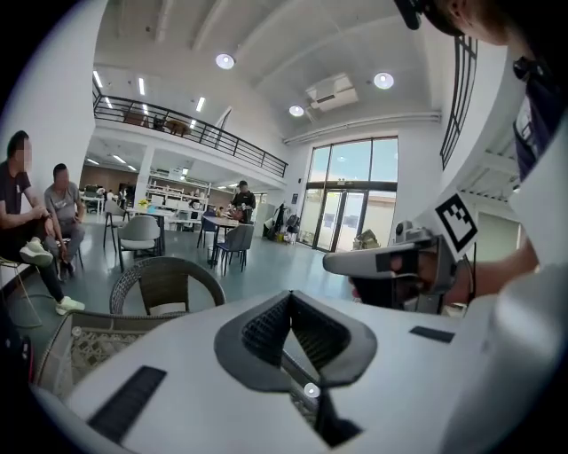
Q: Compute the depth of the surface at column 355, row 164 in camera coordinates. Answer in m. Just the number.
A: 4.19
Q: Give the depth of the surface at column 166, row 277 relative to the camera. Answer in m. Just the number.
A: 0.55
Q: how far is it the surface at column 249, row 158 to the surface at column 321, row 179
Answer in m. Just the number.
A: 2.83
